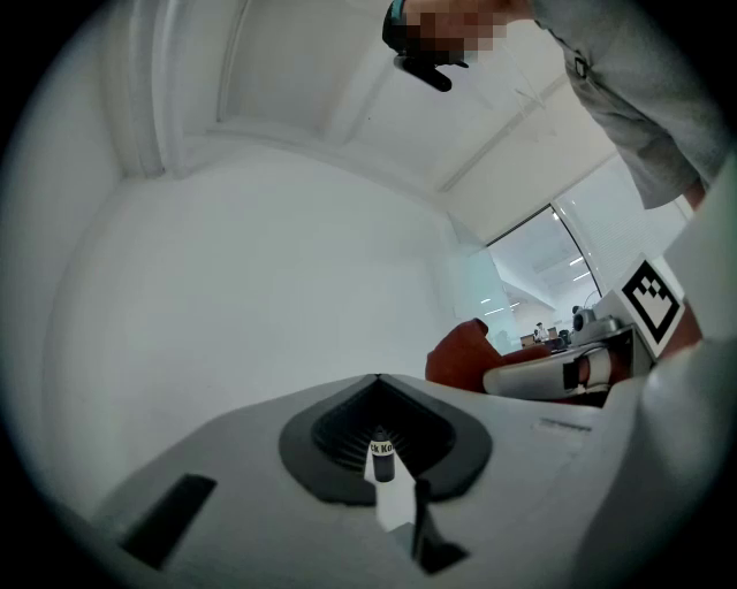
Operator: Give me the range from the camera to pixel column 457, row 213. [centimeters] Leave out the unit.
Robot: 206.3
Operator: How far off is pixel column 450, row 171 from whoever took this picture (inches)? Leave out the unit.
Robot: 74.0
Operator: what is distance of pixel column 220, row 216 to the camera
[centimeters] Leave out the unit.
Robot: 60.3
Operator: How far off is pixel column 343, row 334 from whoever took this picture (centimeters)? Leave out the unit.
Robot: 70.2
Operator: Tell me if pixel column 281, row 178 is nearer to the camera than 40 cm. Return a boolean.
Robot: false
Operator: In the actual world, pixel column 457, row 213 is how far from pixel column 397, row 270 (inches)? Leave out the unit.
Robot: 69.2
